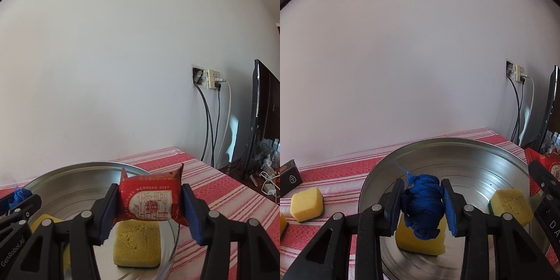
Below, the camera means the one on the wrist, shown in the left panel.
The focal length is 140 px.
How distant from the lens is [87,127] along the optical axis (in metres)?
0.375

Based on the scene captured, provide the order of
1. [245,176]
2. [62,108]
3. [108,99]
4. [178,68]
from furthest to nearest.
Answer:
1. [245,176]
2. [178,68]
3. [108,99]
4. [62,108]

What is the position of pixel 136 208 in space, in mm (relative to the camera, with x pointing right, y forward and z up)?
(-3, 93, -49)

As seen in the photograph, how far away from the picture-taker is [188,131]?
1.725ft

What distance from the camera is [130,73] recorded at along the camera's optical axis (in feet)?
1.256

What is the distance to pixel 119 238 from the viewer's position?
5.36 inches

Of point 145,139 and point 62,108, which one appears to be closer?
point 62,108

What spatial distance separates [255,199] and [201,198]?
120 mm

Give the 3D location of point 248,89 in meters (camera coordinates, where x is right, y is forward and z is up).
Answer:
(0.653, 0.646, 0.327)

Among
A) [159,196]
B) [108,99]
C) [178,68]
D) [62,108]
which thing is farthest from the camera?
[178,68]

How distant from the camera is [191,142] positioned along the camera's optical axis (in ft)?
1.794

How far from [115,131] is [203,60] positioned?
17.63 inches

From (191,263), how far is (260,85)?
606mm

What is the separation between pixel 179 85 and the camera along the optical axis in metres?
0.456

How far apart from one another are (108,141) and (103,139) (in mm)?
16

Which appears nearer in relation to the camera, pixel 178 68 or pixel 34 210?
pixel 34 210

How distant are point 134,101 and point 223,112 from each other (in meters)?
0.451

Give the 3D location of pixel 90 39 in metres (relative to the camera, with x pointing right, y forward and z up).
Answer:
(-0.142, 0.305, 0.285)

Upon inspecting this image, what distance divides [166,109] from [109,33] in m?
0.310

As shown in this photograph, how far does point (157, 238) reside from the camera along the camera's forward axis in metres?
0.132

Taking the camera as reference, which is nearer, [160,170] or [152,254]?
[152,254]

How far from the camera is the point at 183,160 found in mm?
393

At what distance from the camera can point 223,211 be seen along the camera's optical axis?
0.628 feet
